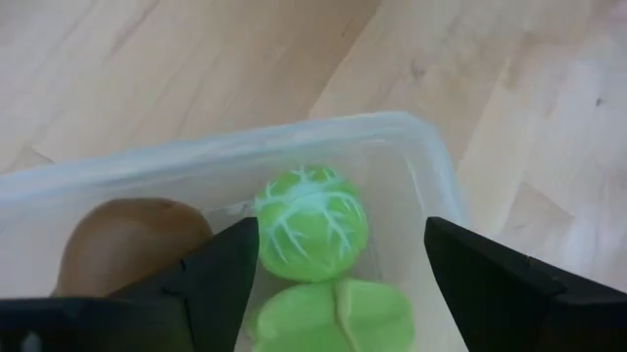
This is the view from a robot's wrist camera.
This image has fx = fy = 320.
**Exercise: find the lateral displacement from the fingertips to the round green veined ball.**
12 mm left

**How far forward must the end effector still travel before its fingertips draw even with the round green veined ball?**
11 mm

